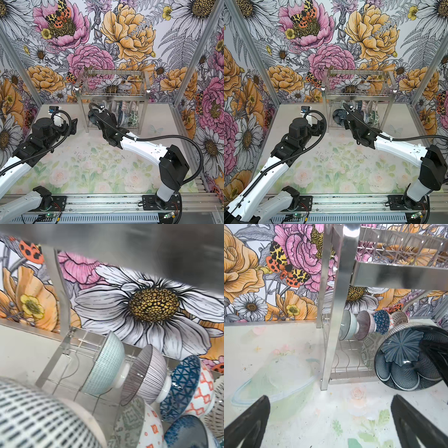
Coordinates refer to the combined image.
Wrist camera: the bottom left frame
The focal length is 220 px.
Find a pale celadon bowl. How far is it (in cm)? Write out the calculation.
Pixel: (104, 364)
Opposite edges: (97, 394), (122, 342)
Size in the image = sqrt((122 - 97)**2 + (394 - 342)**2) = 58 px
True size ~ 9.0 cm
Distance = focal length * true size / size in the image = 220 * 9.0 / 58 = 34.1 cm
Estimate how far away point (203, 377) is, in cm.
33.1
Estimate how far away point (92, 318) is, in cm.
52.1
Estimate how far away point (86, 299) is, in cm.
49.3
